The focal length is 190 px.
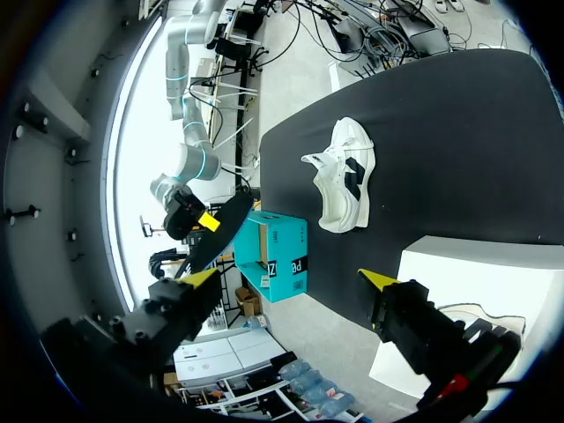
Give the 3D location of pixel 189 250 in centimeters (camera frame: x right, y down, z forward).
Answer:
(-158.2, 72.5, 257.9)

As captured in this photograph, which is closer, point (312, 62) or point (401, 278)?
point (401, 278)

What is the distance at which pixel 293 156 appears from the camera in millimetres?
698

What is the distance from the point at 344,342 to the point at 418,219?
69.73 inches

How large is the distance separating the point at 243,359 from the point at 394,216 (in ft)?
10.441

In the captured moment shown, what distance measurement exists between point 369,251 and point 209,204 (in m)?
2.765

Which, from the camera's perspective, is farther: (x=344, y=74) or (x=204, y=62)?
(x=204, y=62)

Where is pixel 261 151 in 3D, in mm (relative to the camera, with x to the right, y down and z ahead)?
(-144, -285, 942)

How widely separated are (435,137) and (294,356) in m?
3.136

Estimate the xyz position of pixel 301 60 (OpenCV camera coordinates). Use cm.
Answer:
(16.2, -179.1, 177.7)

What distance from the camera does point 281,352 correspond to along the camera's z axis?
240.6cm

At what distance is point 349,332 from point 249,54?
14.485 ft

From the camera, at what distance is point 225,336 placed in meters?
2.648

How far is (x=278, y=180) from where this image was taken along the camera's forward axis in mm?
797

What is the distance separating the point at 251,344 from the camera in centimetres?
253.7

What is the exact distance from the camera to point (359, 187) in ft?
1.330

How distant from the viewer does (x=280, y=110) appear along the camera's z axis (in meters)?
2.231

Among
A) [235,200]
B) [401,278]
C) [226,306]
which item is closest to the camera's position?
[401,278]

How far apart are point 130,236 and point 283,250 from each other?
10.524 ft

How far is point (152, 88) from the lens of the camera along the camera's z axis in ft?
7.392

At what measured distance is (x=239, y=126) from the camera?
3450mm

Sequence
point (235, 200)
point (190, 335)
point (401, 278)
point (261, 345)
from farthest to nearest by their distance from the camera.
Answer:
point (261, 345) > point (235, 200) > point (401, 278) > point (190, 335)

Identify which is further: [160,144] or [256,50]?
[256,50]
